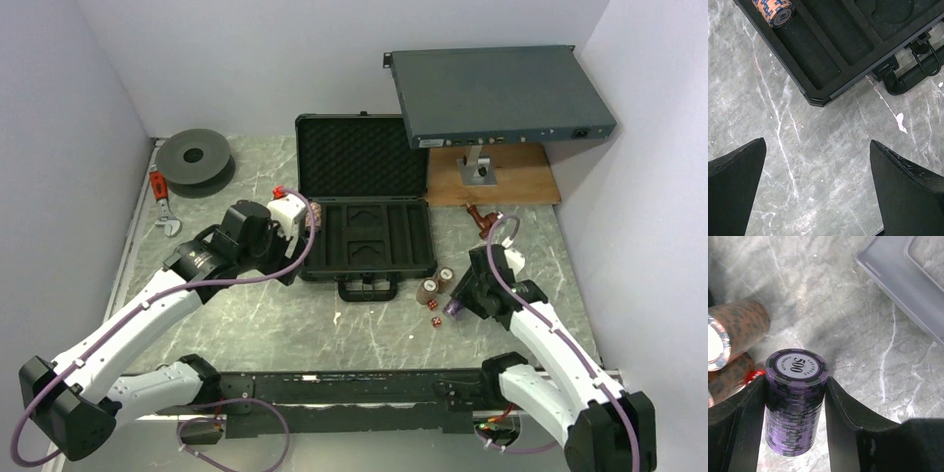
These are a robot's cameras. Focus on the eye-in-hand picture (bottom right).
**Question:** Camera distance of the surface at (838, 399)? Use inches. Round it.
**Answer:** 4 in.

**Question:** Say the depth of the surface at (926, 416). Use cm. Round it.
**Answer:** Depth: 19 cm.

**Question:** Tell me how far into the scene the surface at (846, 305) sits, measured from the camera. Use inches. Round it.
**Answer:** That's 7 in.

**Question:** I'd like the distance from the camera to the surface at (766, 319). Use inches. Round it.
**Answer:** Estimated at 7 in.

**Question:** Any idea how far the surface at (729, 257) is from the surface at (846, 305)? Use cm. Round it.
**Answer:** My estimate is 11 cm.

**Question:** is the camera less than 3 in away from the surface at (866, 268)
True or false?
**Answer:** False.

